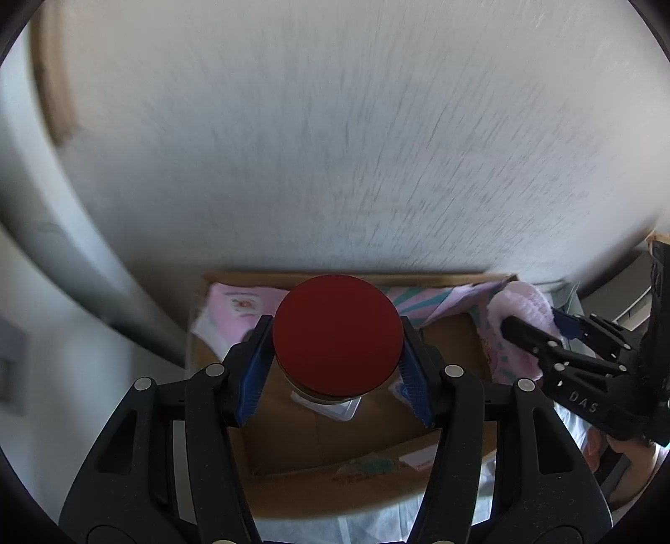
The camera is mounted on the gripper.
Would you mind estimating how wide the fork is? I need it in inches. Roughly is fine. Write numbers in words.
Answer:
Not in this picture.
